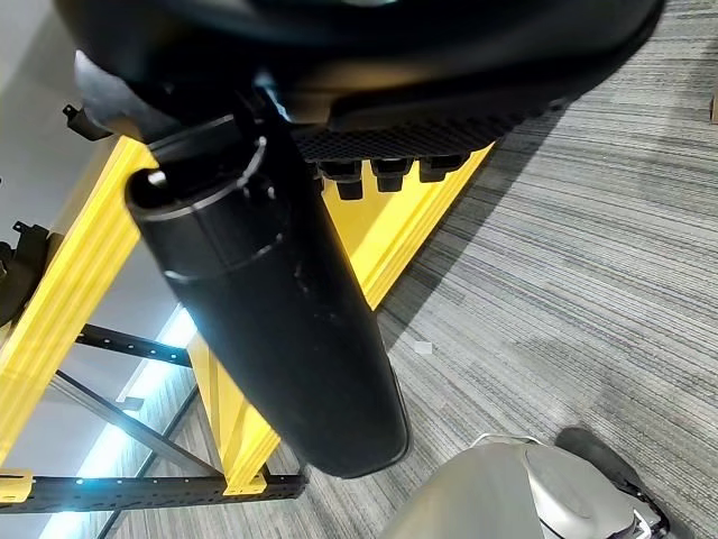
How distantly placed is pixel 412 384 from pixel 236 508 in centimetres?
61.9

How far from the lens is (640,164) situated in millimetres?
584

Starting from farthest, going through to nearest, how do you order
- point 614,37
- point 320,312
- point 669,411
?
point 669,411 > point 320,312 > point 614,37

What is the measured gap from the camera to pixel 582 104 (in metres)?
0.69

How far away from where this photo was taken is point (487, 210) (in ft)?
2.44

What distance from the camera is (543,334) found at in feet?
1.93

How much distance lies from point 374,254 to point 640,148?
50.5cm

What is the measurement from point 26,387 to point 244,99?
508 mm

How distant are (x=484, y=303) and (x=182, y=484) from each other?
67.8cm

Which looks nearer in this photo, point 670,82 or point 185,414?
point 670,82

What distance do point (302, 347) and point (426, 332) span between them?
0.69 metres

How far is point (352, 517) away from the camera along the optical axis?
0.69 metres

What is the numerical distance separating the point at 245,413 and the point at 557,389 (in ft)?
1.86

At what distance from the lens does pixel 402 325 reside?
779mm

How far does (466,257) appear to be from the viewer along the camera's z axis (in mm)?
734

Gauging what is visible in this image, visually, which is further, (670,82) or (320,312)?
(670,82)

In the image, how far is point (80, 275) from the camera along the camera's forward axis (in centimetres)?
36.5

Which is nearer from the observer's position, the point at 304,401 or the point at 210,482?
the point at 304,401

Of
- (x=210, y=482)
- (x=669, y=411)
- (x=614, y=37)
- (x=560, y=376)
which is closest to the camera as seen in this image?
(x=614, y=37)

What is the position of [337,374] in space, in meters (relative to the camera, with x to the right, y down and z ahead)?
(-0.004, 0.020, 0.070)

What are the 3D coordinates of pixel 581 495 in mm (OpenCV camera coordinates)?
(204, 196, 304)

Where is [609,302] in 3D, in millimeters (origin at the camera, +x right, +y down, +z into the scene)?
(406, 38, 543)

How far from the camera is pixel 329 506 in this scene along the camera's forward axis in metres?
0.73
